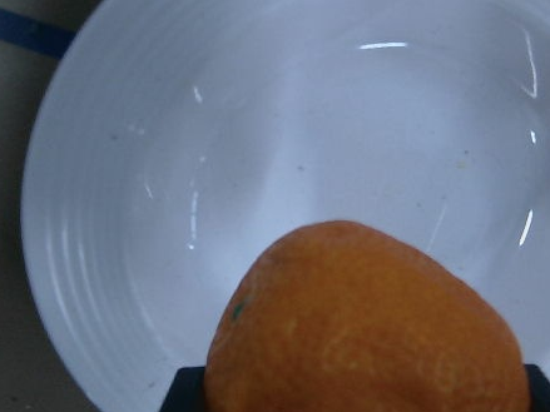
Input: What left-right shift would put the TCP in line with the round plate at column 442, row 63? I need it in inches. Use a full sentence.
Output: The side-to-side move that centers the gripper on the round plate at column 442, row 63 is 1 inch right.
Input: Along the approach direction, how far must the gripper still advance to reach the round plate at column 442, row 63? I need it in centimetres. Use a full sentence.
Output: To be level with the round plate at column 442, row 63, the gripper must still advance 3 centimetres.
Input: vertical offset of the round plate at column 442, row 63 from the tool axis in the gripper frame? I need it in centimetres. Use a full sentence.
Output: In the tool frame, the vertical correction needed to align with the round plate at column 442, row 63 is 9 centimetres up.
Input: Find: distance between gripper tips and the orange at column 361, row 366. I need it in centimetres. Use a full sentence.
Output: The separation between the fingertips and the orange at column 361, row 366 measures 4 centimetres.
